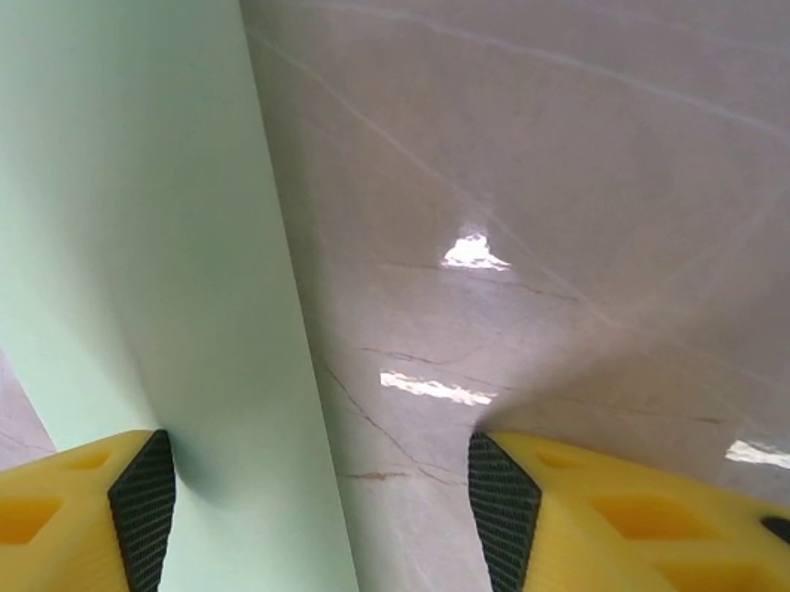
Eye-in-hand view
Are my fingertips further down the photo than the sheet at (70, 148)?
Yes.

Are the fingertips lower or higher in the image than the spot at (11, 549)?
The fingertips are higher in the image.

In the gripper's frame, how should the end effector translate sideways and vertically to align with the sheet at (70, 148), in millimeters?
Aligning the claw with the sheet at (70, 148) in the tool frame takes 40 mm left and 45 mm up.

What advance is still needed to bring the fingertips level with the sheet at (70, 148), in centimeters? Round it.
Only counting the approach direction, the sheet at (70, 148) is forward of the fingertip plane by 2 cm.

